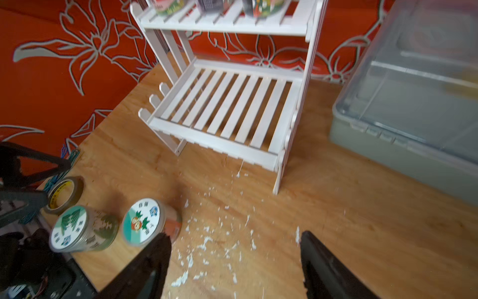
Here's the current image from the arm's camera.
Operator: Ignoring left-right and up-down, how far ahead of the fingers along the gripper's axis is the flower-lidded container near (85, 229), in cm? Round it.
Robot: 17
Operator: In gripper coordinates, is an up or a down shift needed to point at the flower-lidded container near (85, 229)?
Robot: down
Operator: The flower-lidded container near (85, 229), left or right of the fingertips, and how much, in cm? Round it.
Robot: 30 left
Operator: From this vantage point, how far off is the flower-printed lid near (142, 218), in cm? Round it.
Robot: 32
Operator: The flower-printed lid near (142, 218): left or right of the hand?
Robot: left
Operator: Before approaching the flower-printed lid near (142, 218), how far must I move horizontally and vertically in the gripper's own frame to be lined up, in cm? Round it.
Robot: 18 left and 17 down
